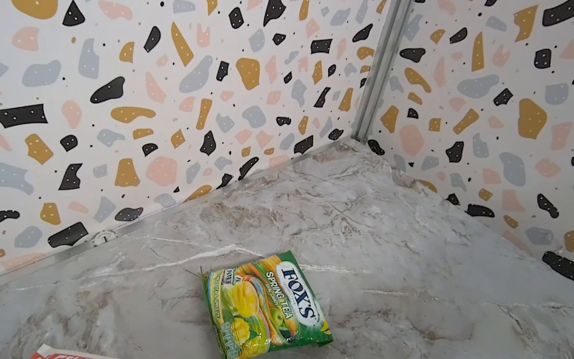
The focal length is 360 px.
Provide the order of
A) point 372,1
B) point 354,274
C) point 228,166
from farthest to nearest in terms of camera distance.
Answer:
point 372,1
point 228,166
point 354,274

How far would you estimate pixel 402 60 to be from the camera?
809 mm

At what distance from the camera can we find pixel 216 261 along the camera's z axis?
53.1 cm

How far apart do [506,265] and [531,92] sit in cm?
26.5

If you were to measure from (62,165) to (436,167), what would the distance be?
2.330 feet

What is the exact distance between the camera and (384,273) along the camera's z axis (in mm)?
572

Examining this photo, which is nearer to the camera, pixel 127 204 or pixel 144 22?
pixel 144 22

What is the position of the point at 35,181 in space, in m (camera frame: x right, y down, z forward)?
(-0.339, 0.001, 0.440)

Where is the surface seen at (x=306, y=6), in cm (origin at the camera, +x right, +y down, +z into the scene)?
(2.4, -25.5, 62.8)

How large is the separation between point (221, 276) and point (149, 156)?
217 millimetres

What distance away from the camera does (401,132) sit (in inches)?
33.65

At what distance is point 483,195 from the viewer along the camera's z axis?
0.768 meters

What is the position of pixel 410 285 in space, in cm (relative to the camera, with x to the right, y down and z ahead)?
(17.9, 15.2, 56.4)

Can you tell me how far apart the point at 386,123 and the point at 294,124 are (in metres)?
0.236

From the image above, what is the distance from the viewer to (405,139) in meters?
0.854

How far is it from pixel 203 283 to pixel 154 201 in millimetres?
195

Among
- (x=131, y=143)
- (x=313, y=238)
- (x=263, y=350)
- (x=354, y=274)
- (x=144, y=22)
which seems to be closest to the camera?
(x=263, y=350)

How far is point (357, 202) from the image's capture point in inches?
27.26

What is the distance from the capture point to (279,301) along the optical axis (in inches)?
18.13

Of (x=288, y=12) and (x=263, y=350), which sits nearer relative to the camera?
(x=263, y=350)

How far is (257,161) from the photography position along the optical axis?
2.409 ft

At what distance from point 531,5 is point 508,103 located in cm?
13.6

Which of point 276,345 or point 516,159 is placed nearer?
point 276,345
